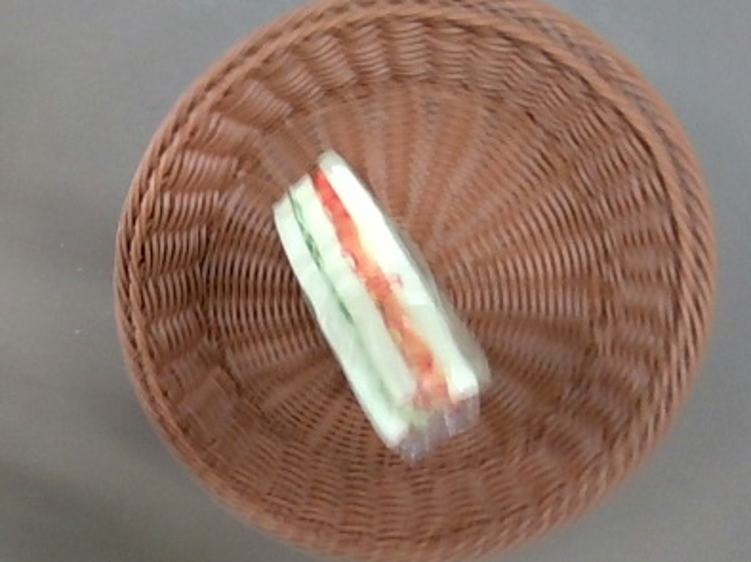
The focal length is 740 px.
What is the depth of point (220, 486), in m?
0.414
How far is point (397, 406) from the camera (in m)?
0.307
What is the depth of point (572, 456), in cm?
39.2
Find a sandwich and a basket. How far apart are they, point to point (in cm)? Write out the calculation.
Sandwich: pixel (380, 305), depth ≈ 32.3 cm
Basket: pixel (580, 204), depth ≈ 37.9 cm
Offset in the image plane ≈ 12.5 cm
Depth offset = 37.9 - 32.3 = 5.6 cm
Total distance = sqrt(offset in the image plane^2 + depth offset^2) = sqrt(12.5^2 + 5.6^2) = 13.7 cm
